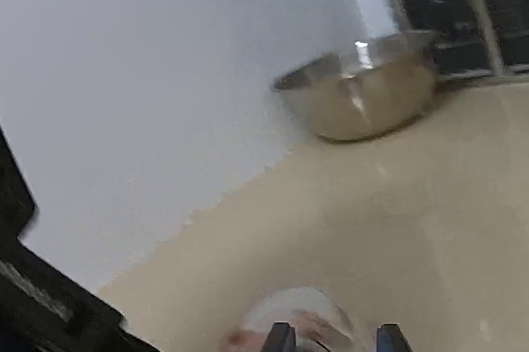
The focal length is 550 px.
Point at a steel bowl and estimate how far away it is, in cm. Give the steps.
Location: (372, 88)
Edge pixels: (299, 117), (432, 61)
Apparent span = sqrt((432 - 299)^2 + (117 - 61)^2) = 144 px
True span ≈ 18.7 cm
Depth = focal length * true span / apparent span = 550 * 18.7 / 144 = 71.4 cm
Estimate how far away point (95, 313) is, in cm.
14.9
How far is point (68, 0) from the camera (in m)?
0.519
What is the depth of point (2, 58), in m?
0.470
